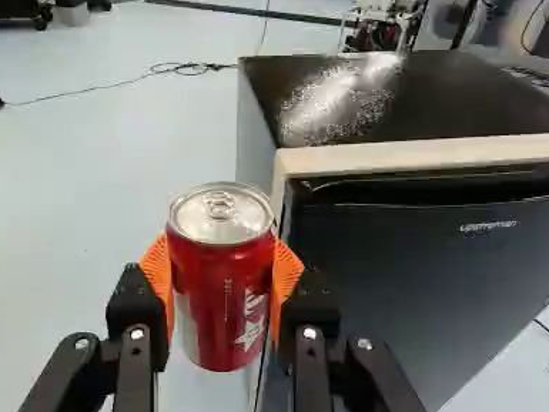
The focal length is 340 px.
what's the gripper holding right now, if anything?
it's holding a red soda can.
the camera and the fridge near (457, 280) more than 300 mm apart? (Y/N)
Y
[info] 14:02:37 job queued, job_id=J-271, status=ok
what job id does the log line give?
the job id is J-271.
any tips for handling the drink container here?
keep it upright, don't squeeze hard
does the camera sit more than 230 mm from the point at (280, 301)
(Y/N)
N
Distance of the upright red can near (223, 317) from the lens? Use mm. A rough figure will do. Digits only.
184
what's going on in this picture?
a gripper with orange finger pads has a red soda can between its fingers, next to a small black fridge on a pale floor.
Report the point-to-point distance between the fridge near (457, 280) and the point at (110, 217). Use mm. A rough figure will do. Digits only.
1266
